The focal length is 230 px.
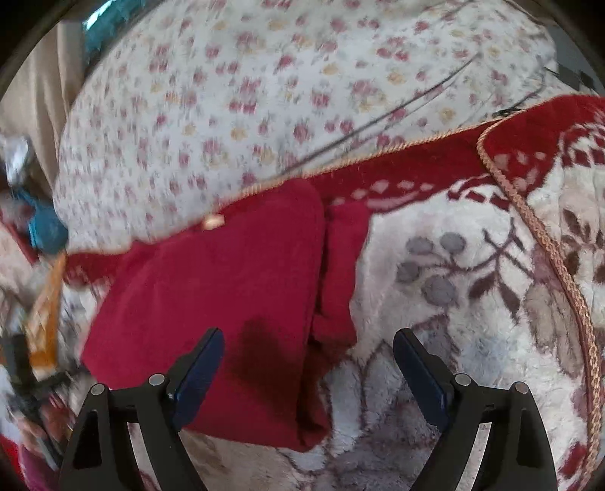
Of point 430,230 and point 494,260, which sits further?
point 430,230

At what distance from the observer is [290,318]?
14.2 cm

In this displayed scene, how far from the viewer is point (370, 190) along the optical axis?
26.5 centimetres

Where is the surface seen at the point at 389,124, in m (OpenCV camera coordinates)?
(0.123, -0.209, 0.275)

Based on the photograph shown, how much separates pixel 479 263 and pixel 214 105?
1.415ft

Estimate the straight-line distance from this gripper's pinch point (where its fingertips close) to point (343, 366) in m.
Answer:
0.042

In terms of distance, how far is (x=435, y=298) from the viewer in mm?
148

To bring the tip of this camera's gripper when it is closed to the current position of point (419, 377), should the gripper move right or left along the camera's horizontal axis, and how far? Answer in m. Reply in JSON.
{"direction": "right", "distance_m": 0.045}

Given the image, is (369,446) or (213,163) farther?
(213,163)

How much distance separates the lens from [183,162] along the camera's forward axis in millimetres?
352

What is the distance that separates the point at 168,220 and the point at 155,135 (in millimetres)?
184

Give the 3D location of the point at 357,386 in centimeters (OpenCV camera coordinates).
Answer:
(3.4, 7.6, 13.3)

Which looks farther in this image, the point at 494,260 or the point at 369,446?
the point at 494,260

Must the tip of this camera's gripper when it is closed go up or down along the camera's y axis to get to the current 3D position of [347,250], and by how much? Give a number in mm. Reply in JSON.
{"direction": "up", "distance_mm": 50}

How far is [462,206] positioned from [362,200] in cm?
11.5

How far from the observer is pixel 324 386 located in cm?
14.1

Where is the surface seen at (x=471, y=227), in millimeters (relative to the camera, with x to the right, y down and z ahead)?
(157, -38, 176)

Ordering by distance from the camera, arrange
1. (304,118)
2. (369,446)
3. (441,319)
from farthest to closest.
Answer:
1. (304,118)
2. (441,319)
3. (369,446)

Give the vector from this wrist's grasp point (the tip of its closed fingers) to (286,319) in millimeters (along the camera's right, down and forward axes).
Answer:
(-13, -4, 14)

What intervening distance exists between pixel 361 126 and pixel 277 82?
15.4 centimetres

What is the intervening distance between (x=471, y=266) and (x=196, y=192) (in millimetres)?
425

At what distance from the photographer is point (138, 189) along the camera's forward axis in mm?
393

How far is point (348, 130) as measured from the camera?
0.942 feet

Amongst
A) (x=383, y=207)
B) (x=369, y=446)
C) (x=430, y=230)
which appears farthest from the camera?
(x=383, y=207)

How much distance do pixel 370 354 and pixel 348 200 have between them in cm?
18.1

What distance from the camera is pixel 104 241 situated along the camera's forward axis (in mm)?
486

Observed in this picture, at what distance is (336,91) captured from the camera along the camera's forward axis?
26.7 cm
